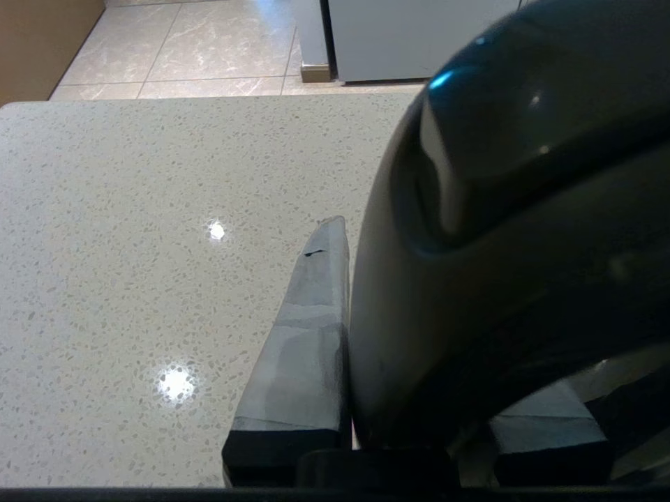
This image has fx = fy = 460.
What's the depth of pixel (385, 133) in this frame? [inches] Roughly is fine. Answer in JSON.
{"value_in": 16}
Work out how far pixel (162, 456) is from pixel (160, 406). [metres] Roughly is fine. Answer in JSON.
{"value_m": 0.03}
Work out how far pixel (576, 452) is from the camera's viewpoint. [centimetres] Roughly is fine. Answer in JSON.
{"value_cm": 8}
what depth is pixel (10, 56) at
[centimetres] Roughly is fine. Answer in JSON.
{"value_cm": 173}
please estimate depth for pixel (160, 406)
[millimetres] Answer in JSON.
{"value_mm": 285}
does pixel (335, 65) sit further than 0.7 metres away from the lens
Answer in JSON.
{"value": true}
